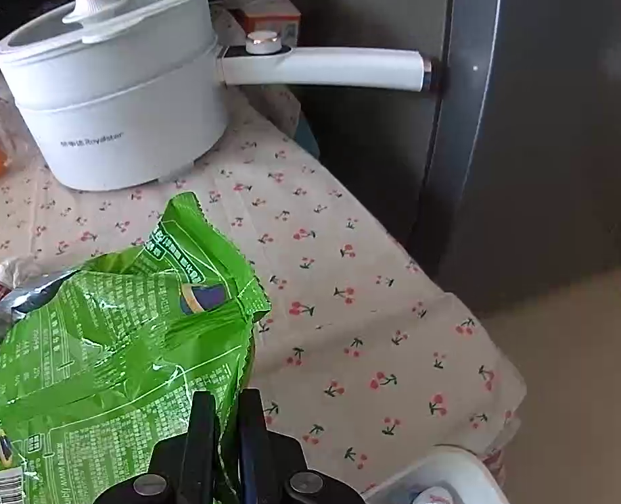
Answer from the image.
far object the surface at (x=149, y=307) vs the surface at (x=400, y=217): surface at (x=400, y=217)
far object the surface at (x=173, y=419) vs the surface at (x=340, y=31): surface at (x=340, y=31)
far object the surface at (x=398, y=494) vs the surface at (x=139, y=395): surface at (x=398, y=494)
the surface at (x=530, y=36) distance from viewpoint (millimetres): 300
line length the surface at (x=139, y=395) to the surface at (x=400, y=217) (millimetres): 494
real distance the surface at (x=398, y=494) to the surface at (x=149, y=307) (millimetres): 249
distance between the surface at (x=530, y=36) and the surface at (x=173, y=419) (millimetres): 393
